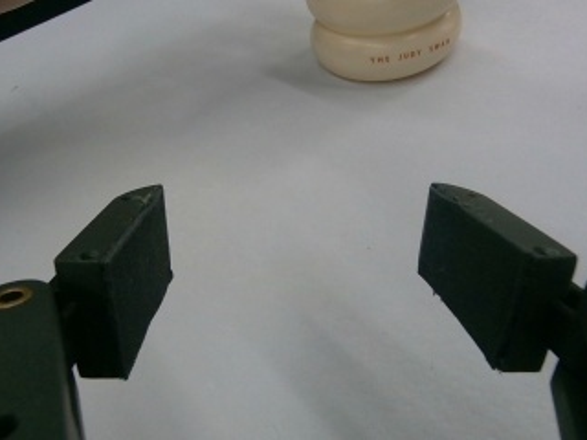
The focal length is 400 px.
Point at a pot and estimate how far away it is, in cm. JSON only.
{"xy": [386, 37], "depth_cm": 24.7}
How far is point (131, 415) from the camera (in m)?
0.155
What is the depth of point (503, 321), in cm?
7.7
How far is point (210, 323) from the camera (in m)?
0.175
